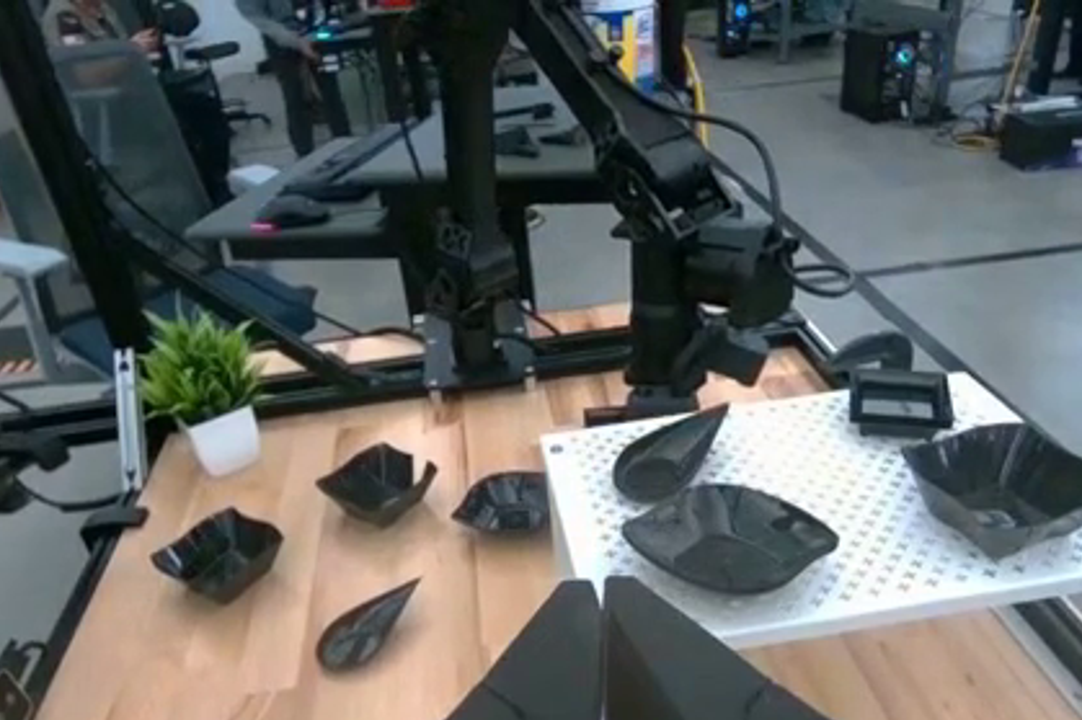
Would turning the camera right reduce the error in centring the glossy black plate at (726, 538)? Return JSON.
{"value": "yes"}
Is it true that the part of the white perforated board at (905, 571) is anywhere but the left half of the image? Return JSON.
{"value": "yes"}
